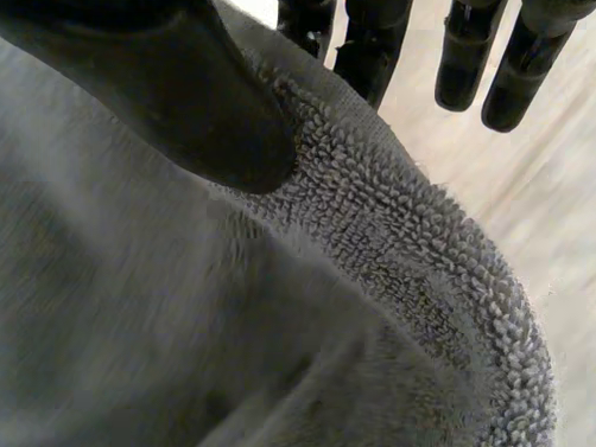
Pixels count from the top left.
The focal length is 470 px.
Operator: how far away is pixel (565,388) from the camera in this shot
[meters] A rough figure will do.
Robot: It's 0.49 meters away.
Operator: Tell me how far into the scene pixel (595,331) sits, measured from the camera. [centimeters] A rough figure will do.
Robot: That's 49 centimeters.
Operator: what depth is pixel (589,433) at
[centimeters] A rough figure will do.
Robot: Depth: 46 centimeters.
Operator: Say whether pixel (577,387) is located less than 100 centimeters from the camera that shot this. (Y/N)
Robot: Y
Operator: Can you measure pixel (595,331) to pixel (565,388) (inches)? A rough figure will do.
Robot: Somewhere around 3 inches.
